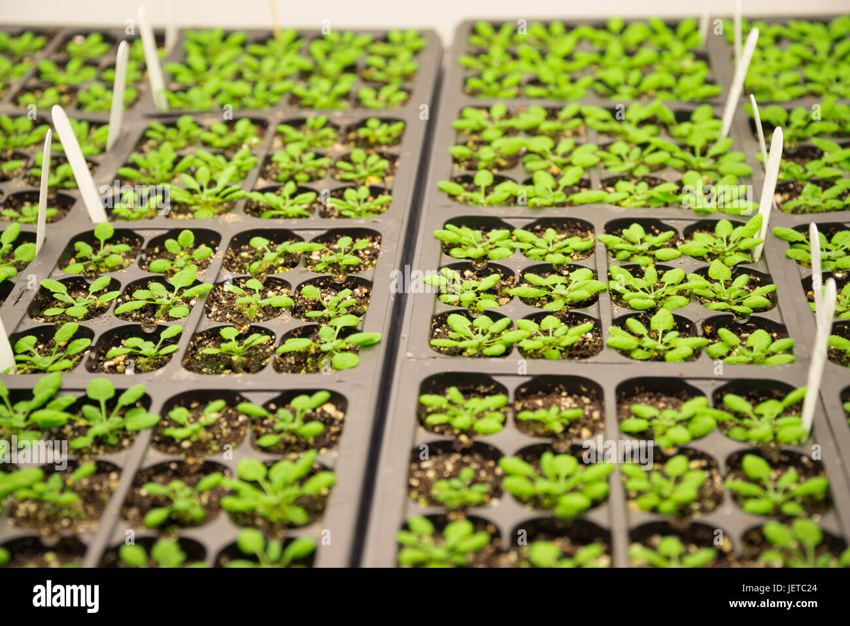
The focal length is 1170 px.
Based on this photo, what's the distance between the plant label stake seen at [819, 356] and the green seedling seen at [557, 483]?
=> 12.4 cm
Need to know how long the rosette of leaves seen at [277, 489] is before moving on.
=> 4.9 cm
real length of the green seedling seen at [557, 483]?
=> 4.5 cm
